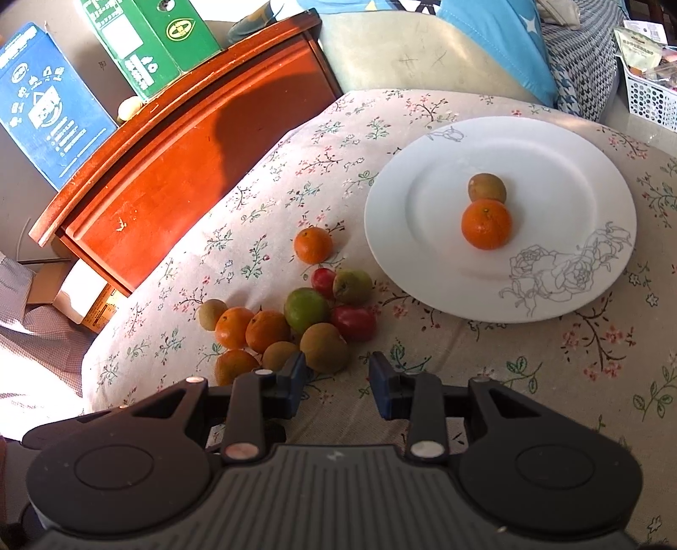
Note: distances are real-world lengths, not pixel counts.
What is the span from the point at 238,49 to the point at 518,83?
0.338m

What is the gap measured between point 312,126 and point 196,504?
1.486 feet

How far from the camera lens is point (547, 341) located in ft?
0.462

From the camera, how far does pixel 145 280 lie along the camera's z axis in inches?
14.92

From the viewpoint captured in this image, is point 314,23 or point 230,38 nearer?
point 314,23

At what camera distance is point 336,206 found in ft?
0.921

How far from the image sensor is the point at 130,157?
0.307 metres

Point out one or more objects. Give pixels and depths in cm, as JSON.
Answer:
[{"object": "orange", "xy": [486, 224], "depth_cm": 16.7}, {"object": "red wooden cabinet", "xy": [169, 169], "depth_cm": 34.9}, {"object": "brown fruit", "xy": [486, 188], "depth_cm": 18.3}]

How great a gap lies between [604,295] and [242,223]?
13.54 inches

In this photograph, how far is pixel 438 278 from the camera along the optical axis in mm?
182

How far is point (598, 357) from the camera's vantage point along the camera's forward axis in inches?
4.73

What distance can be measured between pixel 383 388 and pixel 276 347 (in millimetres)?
100

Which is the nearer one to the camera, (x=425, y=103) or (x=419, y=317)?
(x=419, y=317)

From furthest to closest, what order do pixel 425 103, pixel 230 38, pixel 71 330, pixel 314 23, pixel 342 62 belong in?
1. pixel 230 38
2. pixel 71 330
3. pixel 342 62
4. pixel 314 23
5. pixel 425 103

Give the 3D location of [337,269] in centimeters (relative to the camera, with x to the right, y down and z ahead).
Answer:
(0.3, -1.1, 23.9)

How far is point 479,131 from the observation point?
23.9cm

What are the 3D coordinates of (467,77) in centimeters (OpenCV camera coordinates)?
(15.4, -23.8, 28.1)

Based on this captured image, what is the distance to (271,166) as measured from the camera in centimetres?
38.5
